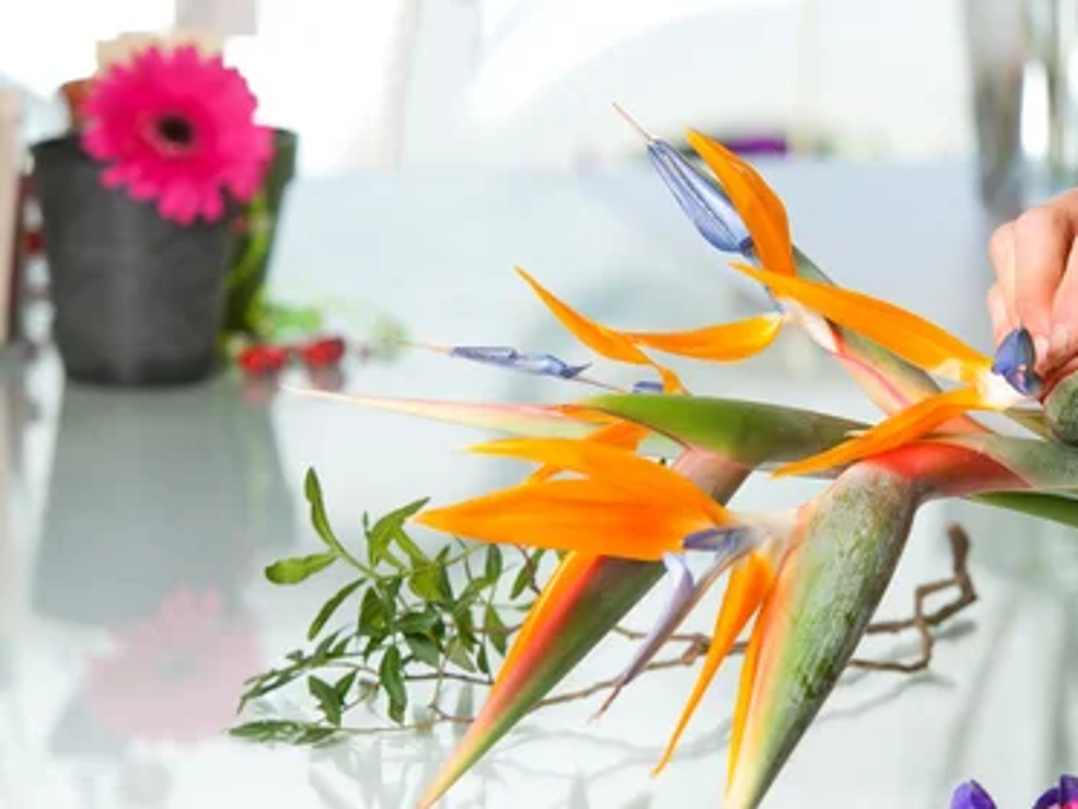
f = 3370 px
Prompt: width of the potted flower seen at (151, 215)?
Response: 12 centimetres.

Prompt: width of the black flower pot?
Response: 15 centimetres.

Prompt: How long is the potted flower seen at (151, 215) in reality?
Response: 18 centimetres.

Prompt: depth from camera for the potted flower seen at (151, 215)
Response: 180 centimetres.

